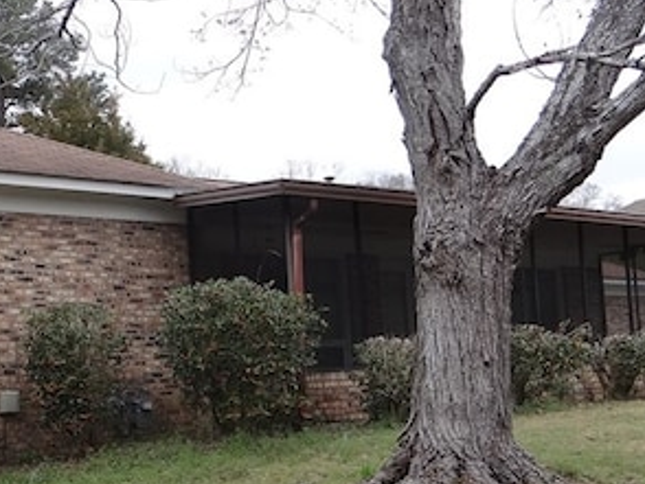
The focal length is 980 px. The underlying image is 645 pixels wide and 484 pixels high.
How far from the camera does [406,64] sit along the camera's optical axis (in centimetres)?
714

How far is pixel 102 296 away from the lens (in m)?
11.4

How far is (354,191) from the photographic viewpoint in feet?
39.7

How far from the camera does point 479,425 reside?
259 inches

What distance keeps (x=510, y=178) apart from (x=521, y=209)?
22 centimetres

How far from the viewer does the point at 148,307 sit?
11.9 meters

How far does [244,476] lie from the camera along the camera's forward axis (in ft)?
27.8

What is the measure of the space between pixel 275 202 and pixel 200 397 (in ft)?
9.39

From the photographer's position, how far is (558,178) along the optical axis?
676cm

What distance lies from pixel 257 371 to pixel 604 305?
10105 millimetres

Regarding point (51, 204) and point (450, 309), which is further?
point (51, 204)

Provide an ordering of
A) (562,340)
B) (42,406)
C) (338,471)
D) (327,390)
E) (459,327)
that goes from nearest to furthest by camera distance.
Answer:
1. (459,327)
2. (338,471)
3. (42,406)
4. (327,390)
5. (562,340)

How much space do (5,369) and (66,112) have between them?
16.0 m

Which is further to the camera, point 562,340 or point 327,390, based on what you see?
point 562,340

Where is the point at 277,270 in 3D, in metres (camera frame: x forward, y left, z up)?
(12.23, 0.57, -0.36)

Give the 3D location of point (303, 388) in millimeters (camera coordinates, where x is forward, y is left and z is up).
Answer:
(11337, 218, -1701)

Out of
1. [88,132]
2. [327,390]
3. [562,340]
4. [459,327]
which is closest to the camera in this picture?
[459,327]

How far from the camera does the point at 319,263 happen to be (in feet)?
43.3

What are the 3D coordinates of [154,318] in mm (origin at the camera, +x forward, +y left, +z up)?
(11929, 2064, -942)

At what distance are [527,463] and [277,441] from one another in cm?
404

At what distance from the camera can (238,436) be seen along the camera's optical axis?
1027 cm

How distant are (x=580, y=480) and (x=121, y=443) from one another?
18.2 ft
